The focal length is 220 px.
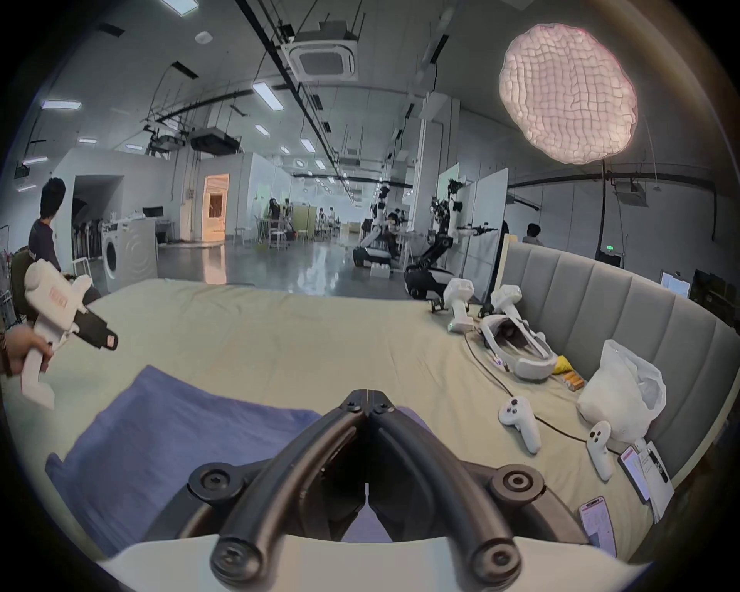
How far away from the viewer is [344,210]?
670.7cm

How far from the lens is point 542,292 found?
674mm

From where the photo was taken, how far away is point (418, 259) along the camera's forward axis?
2693 millimetres

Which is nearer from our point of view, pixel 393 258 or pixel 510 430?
pixel 510 430

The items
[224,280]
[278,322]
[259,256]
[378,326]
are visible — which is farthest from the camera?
[259,256]

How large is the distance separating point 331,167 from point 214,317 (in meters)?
7.552

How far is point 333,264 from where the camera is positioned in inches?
158.81

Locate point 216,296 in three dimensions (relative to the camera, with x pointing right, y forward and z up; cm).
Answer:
(-61.8, 74.4, 0.0)

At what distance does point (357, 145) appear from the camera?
21.267 ft

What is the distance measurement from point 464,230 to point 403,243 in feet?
6.871

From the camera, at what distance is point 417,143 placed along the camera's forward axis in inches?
218.17

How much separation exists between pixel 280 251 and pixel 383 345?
4.874 m

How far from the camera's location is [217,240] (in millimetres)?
5761

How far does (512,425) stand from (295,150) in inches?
322.94

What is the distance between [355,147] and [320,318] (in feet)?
25.897

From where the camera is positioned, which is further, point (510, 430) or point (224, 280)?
point (224, 280)

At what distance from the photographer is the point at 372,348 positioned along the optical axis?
1.863 feet

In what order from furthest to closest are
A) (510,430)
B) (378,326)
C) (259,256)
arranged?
(259,256), (378,326), (510,430)

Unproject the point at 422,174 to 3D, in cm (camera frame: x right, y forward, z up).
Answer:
(138.6, 513.4, 324.9)

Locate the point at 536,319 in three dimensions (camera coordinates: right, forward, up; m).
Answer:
(0.643, 0.690, -0.089)

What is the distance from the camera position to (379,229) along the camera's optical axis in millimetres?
3835

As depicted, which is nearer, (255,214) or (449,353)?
(449,353)

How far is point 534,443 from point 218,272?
3.807 metres
